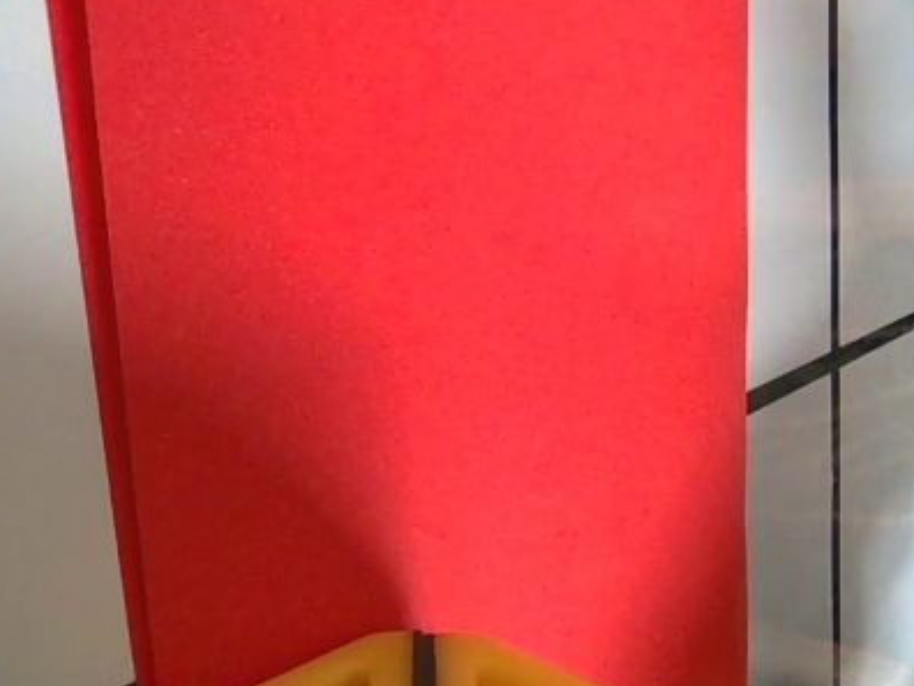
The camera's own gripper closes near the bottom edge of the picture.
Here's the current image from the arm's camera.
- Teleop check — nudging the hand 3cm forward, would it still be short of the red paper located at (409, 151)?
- No
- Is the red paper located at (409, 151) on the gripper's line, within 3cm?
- No
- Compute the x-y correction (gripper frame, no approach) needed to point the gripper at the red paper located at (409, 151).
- Left 0.1cm, then up 5.1cm
